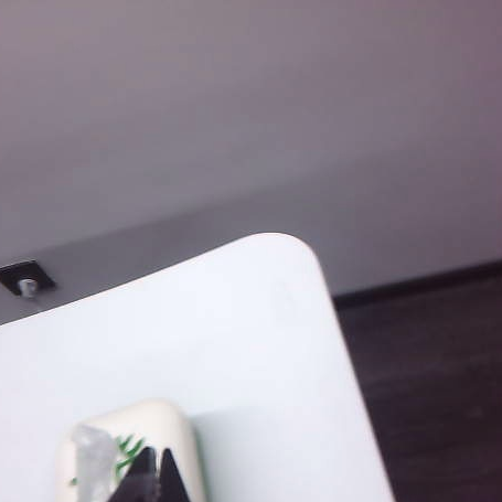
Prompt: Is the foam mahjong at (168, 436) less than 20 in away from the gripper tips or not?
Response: Yep.

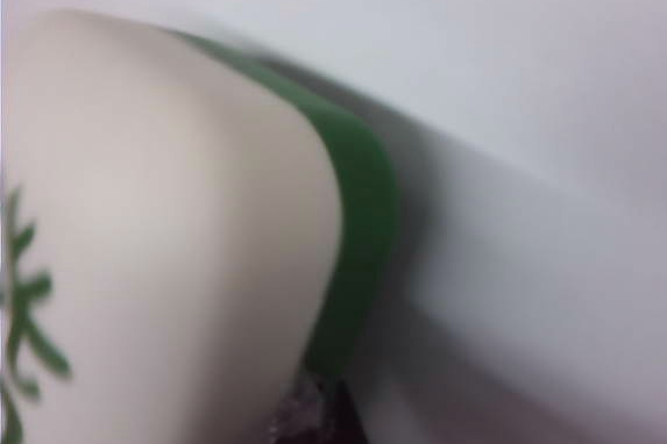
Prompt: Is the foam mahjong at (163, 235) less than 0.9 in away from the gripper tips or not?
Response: Nope.

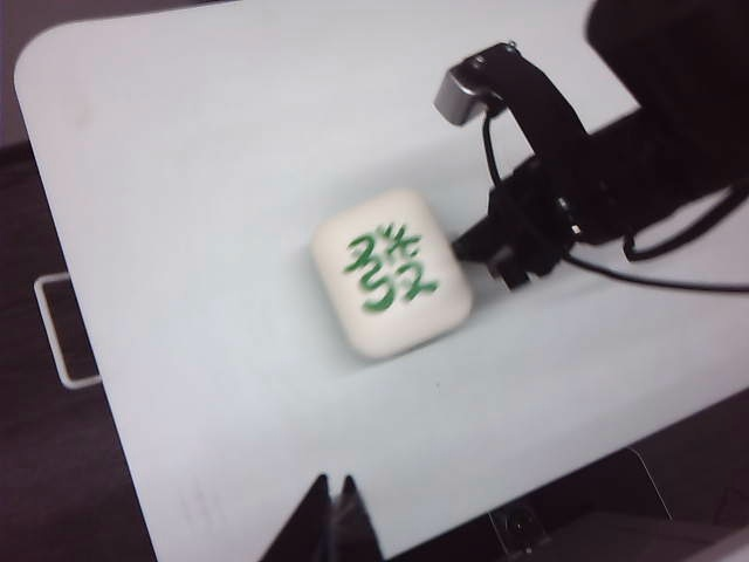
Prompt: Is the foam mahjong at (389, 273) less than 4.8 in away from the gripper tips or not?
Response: Nope.

